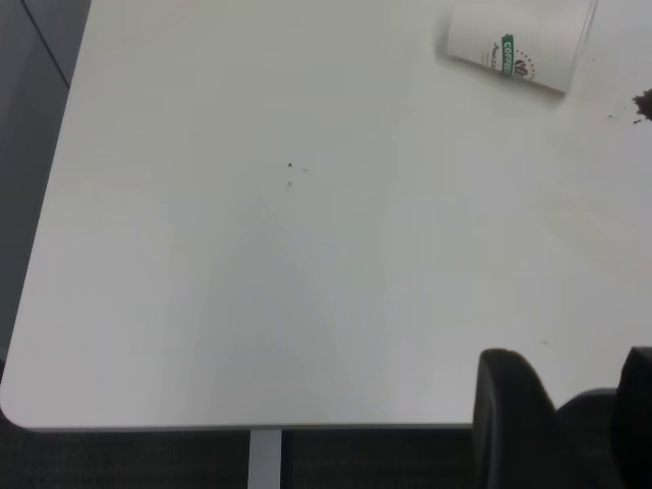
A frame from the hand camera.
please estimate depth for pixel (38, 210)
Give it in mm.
Depth: 878 mm.
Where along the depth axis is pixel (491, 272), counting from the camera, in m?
Close to 0.527 m.
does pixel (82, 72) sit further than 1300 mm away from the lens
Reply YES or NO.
NO
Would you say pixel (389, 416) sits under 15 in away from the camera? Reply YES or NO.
NO
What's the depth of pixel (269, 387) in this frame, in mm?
487 mm from the camera.
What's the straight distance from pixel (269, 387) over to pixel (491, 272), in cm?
Somewhere around 20.7 cm.
